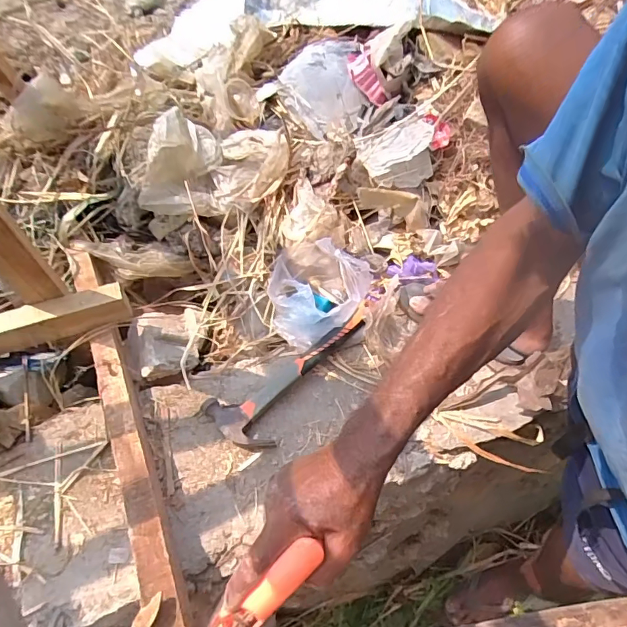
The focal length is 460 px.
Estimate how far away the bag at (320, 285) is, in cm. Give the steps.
Opposite edges: (343, 250), (279, 335)
True span ≈ 18.2 cm
Apparent span = √((343 - 279)² + (335 - 250)²) = 106 px
Distance = focal length · true span / apparent span = 460 · 18.2 / 106 = 79.0 cm
